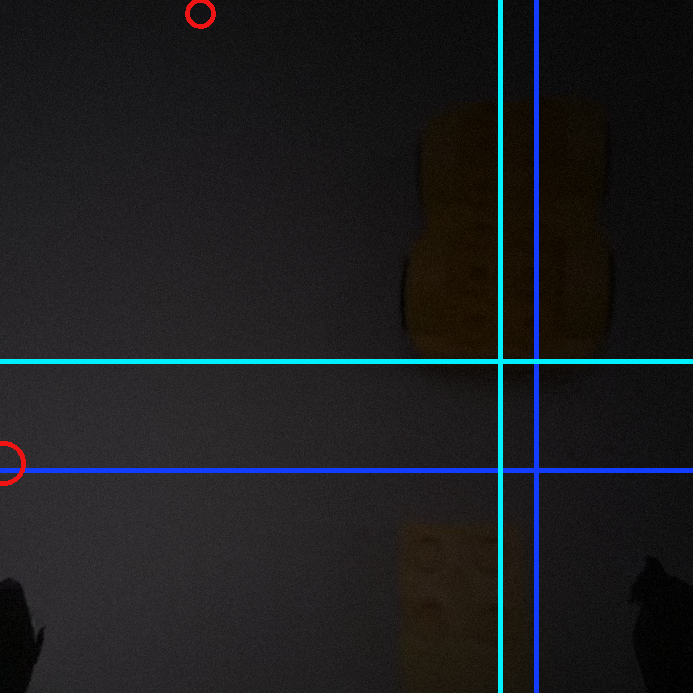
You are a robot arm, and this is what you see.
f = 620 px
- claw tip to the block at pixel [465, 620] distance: 75 millimetres.
